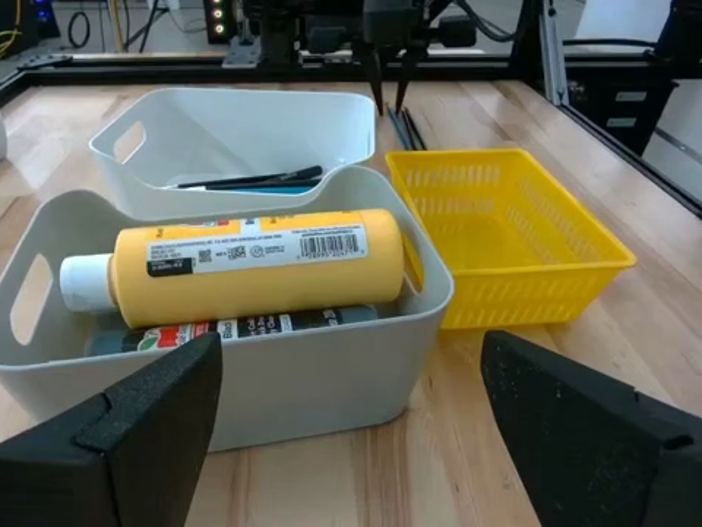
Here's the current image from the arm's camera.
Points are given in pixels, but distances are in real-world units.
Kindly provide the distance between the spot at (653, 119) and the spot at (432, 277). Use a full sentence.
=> As the crow flies, the spot at (653, 119) to the spot at (432, 277) is 78.2 centimeters.
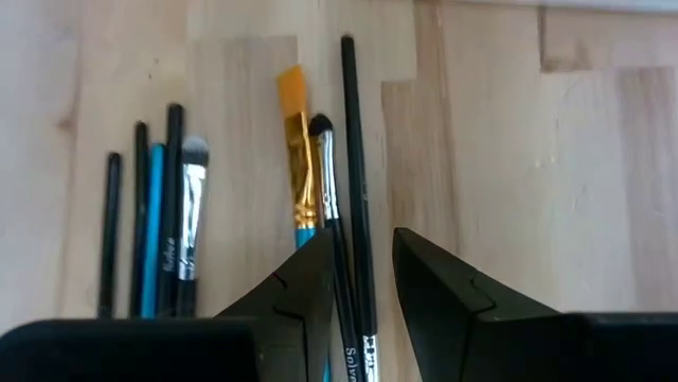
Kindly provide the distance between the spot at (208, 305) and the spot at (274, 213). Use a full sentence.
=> As the crow flies, the spot at (208, 305) to the spot at (274, 213) is 4.0 centimeters.
